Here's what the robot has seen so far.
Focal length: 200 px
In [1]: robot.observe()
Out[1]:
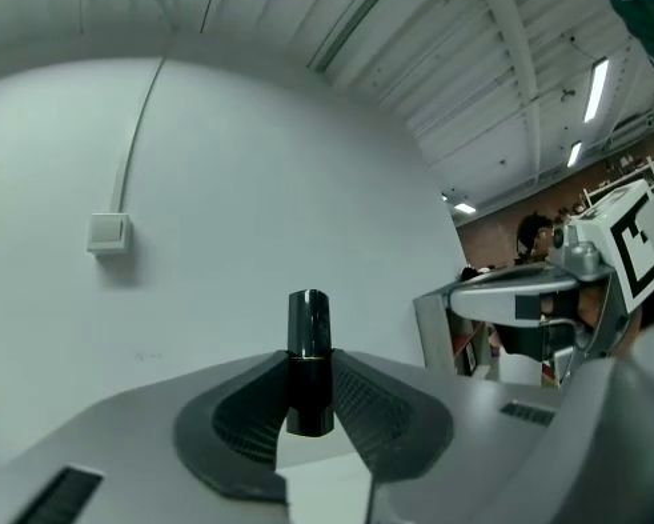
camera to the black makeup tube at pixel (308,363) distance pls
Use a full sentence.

The depth of the black makeup tube at pixel (308,363) is 11.0 cm.

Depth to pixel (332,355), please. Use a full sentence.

The z-distance from the camera to pixel (332,355) is 11.3 cm.

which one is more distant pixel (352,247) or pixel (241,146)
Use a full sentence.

From the camera's viewpoint, the farther of pixel (352,247) and pixel (241,146) is pixel (352,247).

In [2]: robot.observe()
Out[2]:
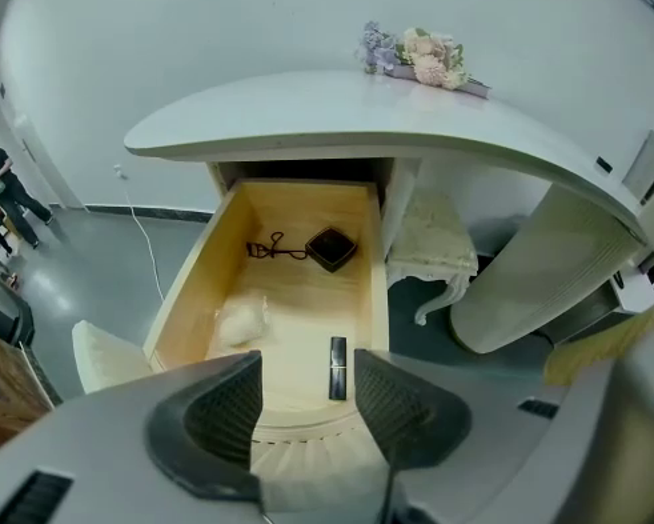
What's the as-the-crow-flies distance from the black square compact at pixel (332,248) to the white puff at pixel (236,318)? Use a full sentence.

The direct distance between the black square compact at pixel (332,248) and the white puff at pixel (236,318) works out to 18.1 cm.

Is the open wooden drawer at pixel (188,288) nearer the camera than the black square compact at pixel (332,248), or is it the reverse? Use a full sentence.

Between the open wooden drawer at pixel (188,288) and the black square compact at pixel (332,248), the one that comes first in depth is the open wooden drawer.

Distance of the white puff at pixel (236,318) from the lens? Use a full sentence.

The distance from the camera to the white puff at pixel (236,318) is 26.1 cm.

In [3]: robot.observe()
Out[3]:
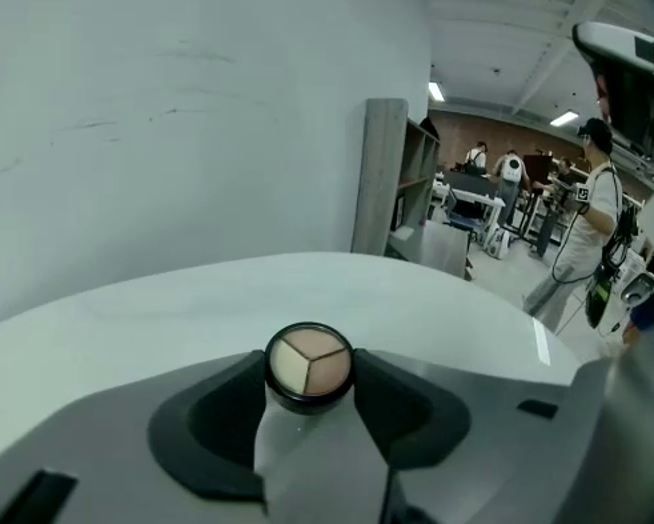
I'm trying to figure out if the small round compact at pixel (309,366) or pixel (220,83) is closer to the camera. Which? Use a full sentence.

Of the small round compact at pixel (309,366) and pixel (220,83), the one in front from the camera's view is the small round compact at pixel (309,366).

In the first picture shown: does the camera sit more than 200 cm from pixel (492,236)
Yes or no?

Yes

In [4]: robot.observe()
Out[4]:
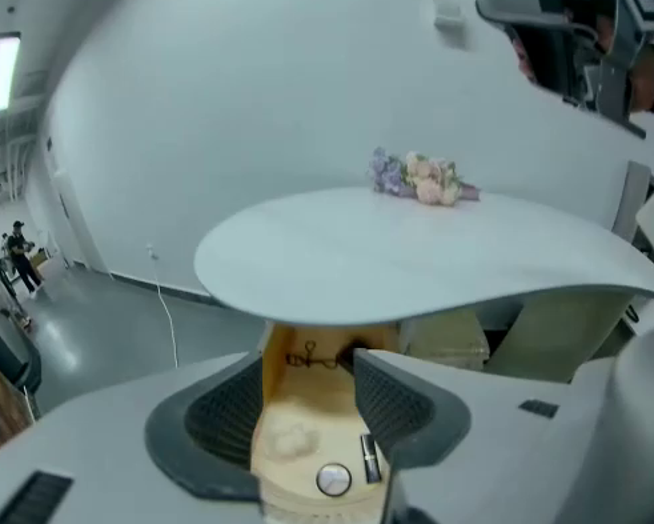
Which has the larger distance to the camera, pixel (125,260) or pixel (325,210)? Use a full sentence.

From the camera's viewpoint, the farther of pixel (125,260) and pixel (325,210) is pixel (125,260).

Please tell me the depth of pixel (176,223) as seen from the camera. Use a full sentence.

The scene depth at pixel (176,223) is 95.7 cm.

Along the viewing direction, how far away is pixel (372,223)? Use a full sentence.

Measured from the camera, pixel (372,223) is 38.0 cm away.

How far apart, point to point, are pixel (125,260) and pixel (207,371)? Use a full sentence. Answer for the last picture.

The segment joining pixel (125,260) and pixel (207,371) has a length of 215.9 cm.

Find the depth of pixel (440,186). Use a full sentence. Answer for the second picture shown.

The estimated depth of pixel (440,186) from the camera is 66.5 cm.

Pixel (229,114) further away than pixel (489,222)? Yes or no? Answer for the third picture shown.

No

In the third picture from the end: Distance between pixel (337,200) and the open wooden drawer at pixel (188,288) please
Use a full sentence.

A straight line from pixel (337,200) to the open wooden drawer at pixel (188,288) would be 24.3 cm long.

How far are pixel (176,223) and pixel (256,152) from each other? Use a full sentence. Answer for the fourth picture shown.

Taking depth into account, pixel (176,223) and pixel (256,152) are 68.3 cm apart.

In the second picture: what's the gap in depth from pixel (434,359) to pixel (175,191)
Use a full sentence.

Subtracting the depth of pixel (434,359) from that of pixel (175,191) gives 20.5 cm.

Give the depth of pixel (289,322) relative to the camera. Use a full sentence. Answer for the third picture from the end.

The camera's distance to pixel (289,322) comes out to 26.4 cm.

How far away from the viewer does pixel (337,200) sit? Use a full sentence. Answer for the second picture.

Pixel (337,200) is at a depth of 30.7 cm.

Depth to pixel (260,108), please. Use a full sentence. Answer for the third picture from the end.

In camera coordinates, pixel (260,108) has a depth of 13.7 cm.

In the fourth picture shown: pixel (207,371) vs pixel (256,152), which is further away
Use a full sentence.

Between pixel (207,371) and pixel (256,152), the more distant from the lens is pixel (256,152).

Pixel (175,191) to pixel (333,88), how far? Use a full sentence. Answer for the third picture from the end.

The distance of pixel (175,191) from pixel (333,88) is about 118.8 cm.

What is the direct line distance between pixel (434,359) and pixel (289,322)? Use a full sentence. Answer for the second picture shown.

The actual distance between pixel (434,359) and pixel (289,322) is close to 76.0 cm.

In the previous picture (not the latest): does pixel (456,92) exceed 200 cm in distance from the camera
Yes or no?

Yes

